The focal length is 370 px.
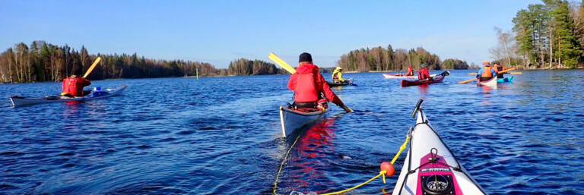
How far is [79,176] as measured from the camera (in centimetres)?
696

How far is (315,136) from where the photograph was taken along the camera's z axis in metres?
10.1

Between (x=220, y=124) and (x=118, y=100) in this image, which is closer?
(x=220, y=124)

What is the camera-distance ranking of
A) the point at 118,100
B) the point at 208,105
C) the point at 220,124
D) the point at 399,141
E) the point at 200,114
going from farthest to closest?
the point at 118,100 → the point at 208,105 → the point at 200,114 → the point at 220,124 → the point at 399,141

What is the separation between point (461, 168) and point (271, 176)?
10.7 ft

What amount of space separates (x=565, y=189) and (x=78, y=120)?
1626 cm

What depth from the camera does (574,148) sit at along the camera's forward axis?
312 inches

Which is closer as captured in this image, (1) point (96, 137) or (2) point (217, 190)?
(2) point (217, 190)

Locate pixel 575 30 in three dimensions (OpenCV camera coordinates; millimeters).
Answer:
(52220, -12337, 68125)

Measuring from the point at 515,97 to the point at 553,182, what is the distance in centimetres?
1601

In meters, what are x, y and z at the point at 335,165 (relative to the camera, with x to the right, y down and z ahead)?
(0.84, 1.30, 7.12)

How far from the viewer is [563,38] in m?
68.0

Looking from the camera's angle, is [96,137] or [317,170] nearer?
[317,170]

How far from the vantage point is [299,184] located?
595cm

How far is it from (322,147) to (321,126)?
2.95 meters

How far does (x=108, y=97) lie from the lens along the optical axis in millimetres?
28438

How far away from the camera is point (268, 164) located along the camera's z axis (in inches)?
291

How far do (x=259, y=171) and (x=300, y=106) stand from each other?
184 inches

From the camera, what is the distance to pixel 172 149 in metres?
9.24

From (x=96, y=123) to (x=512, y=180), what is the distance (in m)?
14.0

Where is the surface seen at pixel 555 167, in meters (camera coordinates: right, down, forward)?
(4.68, 1.24, 6.56)

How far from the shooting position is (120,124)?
46.4 ft

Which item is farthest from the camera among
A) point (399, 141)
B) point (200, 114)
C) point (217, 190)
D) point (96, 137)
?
point (200, 114)
